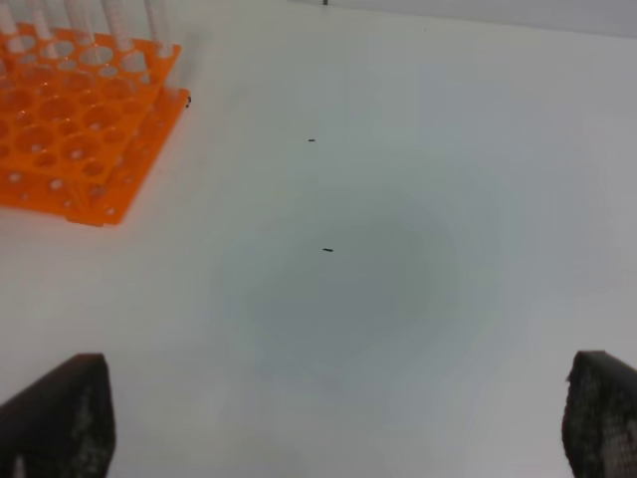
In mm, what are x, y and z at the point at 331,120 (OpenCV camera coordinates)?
(11, -113, 574)

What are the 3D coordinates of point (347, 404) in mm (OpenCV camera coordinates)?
(17, 106, 393)

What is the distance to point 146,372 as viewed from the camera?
0.41m

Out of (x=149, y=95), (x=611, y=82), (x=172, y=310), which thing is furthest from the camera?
(x=611, y=82)

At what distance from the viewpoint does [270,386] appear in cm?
40.0

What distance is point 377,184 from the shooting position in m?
0.52

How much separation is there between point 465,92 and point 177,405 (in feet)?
1.33

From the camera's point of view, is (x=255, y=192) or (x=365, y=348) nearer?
(x=365, y=348)

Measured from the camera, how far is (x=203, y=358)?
41.2 centimetres

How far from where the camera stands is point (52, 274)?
1.492 feet

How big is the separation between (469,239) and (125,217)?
27.6 centimetres

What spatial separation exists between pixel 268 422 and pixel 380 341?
96 mm

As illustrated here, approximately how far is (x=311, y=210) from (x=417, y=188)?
0.10 meters

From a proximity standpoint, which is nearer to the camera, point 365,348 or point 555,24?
point 365,348

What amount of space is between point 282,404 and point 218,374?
48 mm

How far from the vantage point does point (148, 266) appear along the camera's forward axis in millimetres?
461

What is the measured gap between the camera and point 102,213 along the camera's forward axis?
48.0 cm

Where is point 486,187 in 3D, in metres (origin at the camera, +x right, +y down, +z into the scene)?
(0.142, -0.045, 0.521)

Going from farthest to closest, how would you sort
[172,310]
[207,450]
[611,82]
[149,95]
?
[611,82] → [149,95] → [172,310] → [207,450]

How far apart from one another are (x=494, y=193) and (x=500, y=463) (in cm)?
23.0

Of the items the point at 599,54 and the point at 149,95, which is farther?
the point at 599,54

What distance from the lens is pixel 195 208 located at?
0.50 metres

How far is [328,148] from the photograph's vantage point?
54.9cm
